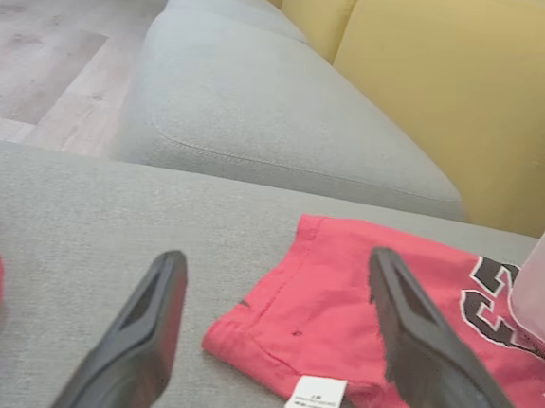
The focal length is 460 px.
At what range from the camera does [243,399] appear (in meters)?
0.24

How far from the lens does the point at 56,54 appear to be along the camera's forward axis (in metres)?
1.84

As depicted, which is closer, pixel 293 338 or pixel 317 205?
pixel 293 338

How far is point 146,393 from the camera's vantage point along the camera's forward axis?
0.08 meters

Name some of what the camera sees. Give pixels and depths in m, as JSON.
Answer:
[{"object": "sofa", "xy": [520, 80], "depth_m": 0.788}]

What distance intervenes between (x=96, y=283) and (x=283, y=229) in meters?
0.17

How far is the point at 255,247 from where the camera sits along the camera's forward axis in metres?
0.36

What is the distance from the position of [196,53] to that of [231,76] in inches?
5.72

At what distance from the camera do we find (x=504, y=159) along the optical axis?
2.569ft

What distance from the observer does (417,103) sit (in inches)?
42.80

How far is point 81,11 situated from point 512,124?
8.325 ft

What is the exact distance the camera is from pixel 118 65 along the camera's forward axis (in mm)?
1924

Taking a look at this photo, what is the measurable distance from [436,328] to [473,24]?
1.04m

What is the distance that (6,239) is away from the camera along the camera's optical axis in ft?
0.96

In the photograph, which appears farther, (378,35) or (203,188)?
(378,35)

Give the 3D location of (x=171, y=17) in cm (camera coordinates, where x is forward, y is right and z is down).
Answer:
(133.3, -28.8, -53.0)

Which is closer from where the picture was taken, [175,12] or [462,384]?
[462,384]

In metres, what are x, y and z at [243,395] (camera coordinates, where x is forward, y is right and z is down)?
(0.239, -0.015, 0.101)
